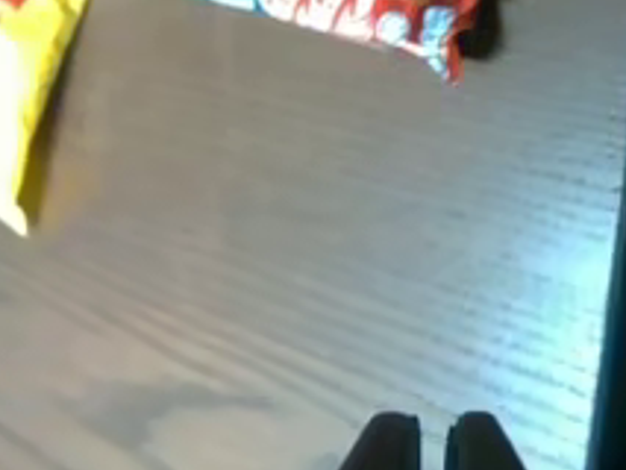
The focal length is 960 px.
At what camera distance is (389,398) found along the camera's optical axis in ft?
1.04

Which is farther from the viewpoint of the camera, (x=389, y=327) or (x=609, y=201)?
(x=389, y=327)

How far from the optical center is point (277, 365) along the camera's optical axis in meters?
0.35

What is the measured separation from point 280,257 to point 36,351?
0.497ft

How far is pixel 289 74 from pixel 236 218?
0.06 metres

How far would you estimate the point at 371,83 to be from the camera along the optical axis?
292mm

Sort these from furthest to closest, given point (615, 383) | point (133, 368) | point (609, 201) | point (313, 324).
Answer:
point (133, 368)
point (313, 324)
point (609, 201)
point (615, 383)

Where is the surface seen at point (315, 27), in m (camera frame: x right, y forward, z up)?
(0.001, 0.278, 0.061)

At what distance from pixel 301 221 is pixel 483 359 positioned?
0.251 feet

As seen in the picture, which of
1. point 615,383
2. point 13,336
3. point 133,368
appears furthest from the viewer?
point 13,336

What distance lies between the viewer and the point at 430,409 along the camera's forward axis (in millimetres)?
309

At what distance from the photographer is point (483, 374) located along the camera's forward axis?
294 millimetres

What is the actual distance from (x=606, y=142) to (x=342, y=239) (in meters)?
0.10

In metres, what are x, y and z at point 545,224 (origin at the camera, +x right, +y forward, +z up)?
(0.066, 0.268, 0.003)

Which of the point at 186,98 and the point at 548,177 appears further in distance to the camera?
the point at 186,98

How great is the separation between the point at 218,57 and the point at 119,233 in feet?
0.30

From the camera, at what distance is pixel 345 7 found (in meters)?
0.27

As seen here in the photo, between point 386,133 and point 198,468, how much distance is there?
6.47 inches

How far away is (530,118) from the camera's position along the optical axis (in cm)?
26.2

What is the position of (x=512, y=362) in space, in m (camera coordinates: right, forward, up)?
(0.060, 0.286, -0.038)

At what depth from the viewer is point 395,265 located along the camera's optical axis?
0.30 m

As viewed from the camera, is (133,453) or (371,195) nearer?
(371,195)

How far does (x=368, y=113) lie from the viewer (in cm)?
29.6
